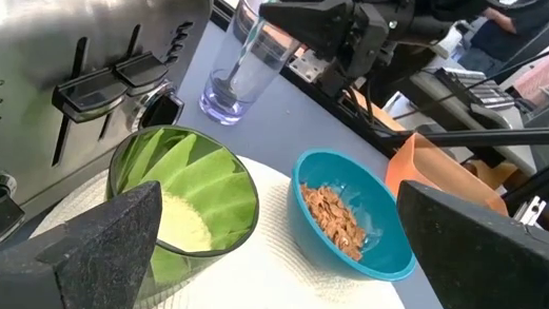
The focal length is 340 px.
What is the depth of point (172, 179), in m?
0.25
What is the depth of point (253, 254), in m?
0.33
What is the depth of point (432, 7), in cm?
31.9
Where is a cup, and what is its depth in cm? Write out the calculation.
Position in the image: (238, 81)
Edges: (220, 49), (278, 73)
Span in pixels = sqrt((278 - 220)^2 + (73 - 49)^2) = 63 px
Real span: about 7.4 cm
Distance from the camera = focal length * real span / span in pixels = 340 * 7.4 / 63 = 39.9 cm
